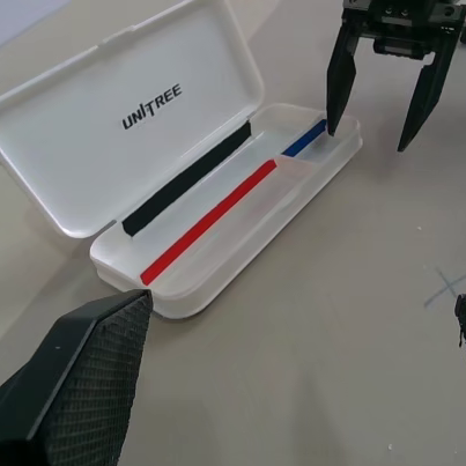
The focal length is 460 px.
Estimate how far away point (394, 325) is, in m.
0.215
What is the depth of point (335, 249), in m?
0.258
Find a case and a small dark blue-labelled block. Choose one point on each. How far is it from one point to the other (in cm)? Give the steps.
Case: at (140, 141), depth ≈ 30.9 cm
Small dark blue-labelled block: at (319, 127), depth ≈ 33.6 cm
Gap in the image plane ≈ 12.6 cm
Depth gap = 33.6 - 30.9 = 2.7 cm
Total distance = sqrt(gap in the image plane^2 + depth gap^2) = sqrt(12.6^2 + 2.7^2) = 12.9 cm
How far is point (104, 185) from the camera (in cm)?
30.3
